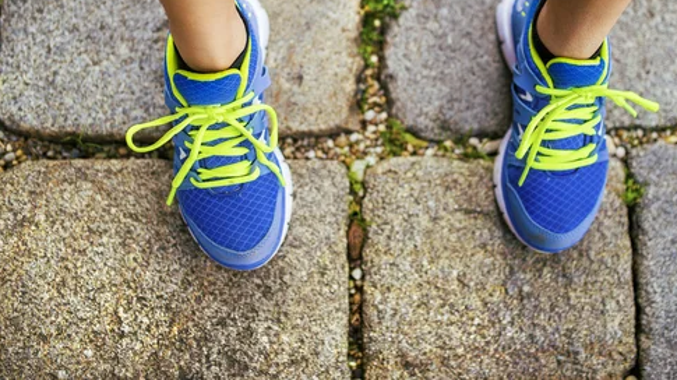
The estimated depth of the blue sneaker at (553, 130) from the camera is 75 centimeters.
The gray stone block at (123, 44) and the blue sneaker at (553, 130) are 40 centimeters apart.
